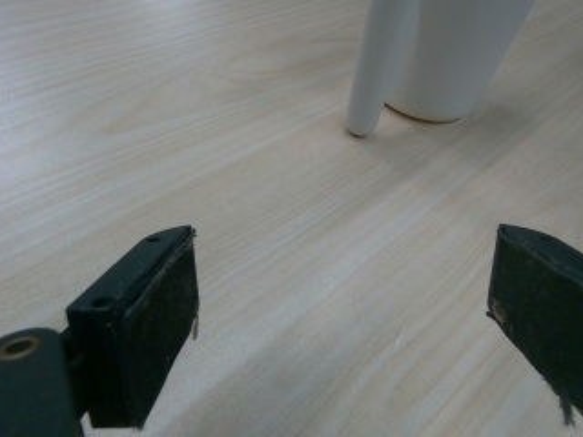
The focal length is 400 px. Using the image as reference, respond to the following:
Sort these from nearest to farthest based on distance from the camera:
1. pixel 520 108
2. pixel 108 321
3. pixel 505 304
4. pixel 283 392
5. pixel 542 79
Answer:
pixel 108 321 < pixel 505 304 < pixel 283 392 < pixel 520 108 < pixel 542 79

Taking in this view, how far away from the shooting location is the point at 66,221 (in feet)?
0.544

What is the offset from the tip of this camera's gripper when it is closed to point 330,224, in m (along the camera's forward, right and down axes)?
(0.067, 0.002, -0.005)

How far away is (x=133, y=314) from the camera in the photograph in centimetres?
6.8

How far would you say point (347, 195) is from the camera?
19.3cm

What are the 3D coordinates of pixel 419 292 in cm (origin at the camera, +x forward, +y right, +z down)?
(16.2, 5.3, 3.1)

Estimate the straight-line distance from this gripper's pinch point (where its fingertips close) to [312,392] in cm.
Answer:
5.5

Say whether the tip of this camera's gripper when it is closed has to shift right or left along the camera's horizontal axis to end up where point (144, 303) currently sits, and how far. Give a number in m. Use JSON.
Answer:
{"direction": "left", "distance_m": 0.042}

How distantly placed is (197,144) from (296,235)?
7.4cm

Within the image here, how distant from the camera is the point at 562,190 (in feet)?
0.703

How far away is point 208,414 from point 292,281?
5.6 cm

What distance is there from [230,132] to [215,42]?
0.096 meters

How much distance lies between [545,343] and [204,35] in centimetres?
27.6

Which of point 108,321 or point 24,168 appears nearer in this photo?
point 108,321

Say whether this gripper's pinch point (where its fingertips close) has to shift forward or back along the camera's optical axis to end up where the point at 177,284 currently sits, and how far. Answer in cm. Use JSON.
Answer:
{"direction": "back", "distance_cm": 2.6}

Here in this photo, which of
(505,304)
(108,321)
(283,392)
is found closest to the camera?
(108,321)

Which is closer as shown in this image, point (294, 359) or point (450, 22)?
point (294, 359)

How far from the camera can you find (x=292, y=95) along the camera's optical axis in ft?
0.796

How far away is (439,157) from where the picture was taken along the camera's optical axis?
22.0 centimetres

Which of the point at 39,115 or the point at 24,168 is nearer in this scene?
the point at 24,168

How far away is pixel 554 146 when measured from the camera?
241 millimetres

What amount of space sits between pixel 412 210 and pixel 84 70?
20.1 centimetres

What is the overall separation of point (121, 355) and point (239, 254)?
99mm

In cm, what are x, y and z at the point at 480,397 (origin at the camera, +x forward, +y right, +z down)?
(13.6, 6.7, 6.4)

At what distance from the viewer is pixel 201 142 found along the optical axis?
205mm

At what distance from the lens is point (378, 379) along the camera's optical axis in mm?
137

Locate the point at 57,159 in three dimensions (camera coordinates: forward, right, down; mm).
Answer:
(187, -107, -27)
